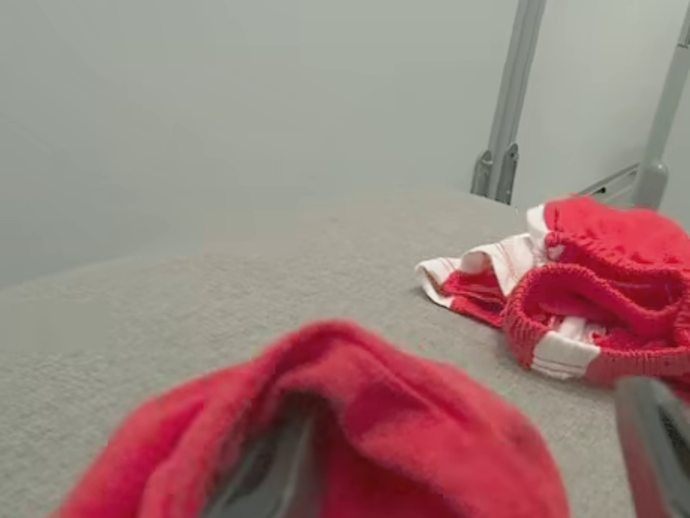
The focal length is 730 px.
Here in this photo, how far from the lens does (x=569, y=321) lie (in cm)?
30.4

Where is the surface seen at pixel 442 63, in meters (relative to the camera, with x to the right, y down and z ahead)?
(0.128, -0.251, 0.976)

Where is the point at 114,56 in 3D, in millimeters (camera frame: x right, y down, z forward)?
(-179, -160, 654)

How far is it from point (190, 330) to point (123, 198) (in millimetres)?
407

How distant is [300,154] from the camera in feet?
2.80

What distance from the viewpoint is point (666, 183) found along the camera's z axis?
1.02 meters

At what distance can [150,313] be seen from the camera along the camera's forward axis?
0.34 m

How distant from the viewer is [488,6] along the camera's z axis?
100.4cm

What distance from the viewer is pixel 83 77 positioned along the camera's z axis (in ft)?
2.11

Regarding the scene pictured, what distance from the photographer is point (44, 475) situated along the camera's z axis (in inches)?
9.08

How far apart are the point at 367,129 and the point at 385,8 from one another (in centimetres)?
13.7

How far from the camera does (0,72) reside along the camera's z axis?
0.60 m

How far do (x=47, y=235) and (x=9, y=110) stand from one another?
0.11 m

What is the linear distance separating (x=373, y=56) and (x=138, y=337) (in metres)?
0.63

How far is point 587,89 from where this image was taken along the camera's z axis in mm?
1282

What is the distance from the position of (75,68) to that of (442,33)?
0.48 metres

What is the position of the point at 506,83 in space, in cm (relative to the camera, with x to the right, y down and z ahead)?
(24.1, -26.1, 110.4)
